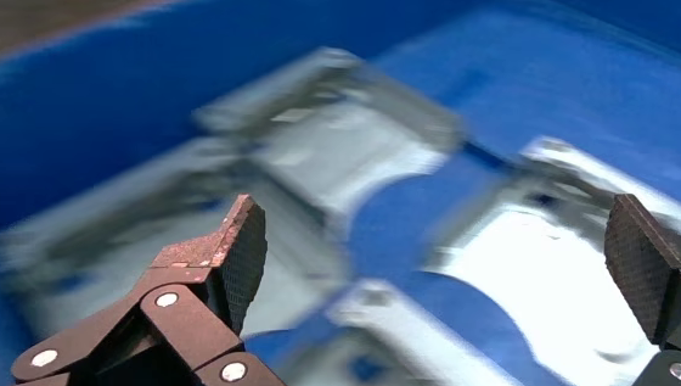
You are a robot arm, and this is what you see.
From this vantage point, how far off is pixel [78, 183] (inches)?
I'd say 11.1 inches.

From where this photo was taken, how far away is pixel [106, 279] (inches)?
About 10.3 inches from the camera.

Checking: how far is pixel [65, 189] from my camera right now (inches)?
Approximately 11.0 inches.

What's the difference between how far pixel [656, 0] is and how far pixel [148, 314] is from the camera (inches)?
By about 11.7 inches.

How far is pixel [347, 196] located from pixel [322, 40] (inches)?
Approximately 4.8 inches.

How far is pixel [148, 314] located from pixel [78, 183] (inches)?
Approximately 8.2 inches.

